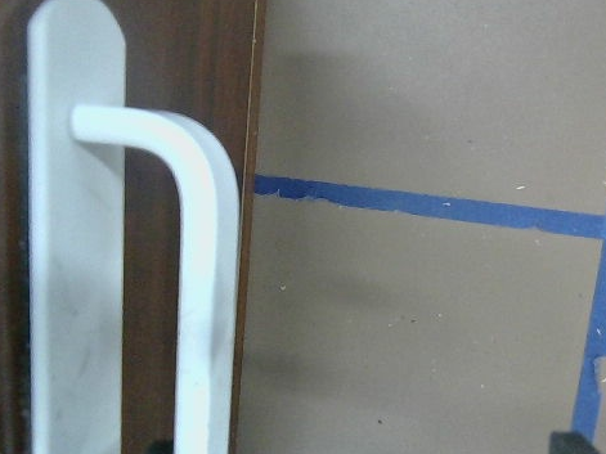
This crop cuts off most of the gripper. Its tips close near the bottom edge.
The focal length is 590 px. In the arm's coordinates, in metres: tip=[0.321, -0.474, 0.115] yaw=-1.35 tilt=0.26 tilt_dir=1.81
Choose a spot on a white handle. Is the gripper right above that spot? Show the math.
White handle: at (80, 121)
Going straight down, the gripper lands at: (413, 332)
Gap right in the image ≈ -0.057 m
Gap up in the image ≈ 0.087 m
Image right, in the arm's axes = (cos(yaw), sin(yaw)) = (cos(-1.35), sin(-1.35)) = (0.219, -0.976)
Image up, in the arm's axes = (-sin(yaw), cos(yaw)) = (0.976, 0.219)
Move = gap right × image right + gap up × image up = -0.057 × (0.219, -0.976) + 0.087 × (0.976, 0.219) = (0.072, 0.075) m
Goal = tip + move = (0.321, -0.474) + (0.072, 0.075) = (0.393, -0.399) m
Distance to move = √(0.072² + 0.075²) = 0.104 m
Lined up (within 0.02 m)? 0.104 ≥ 0.02, so no
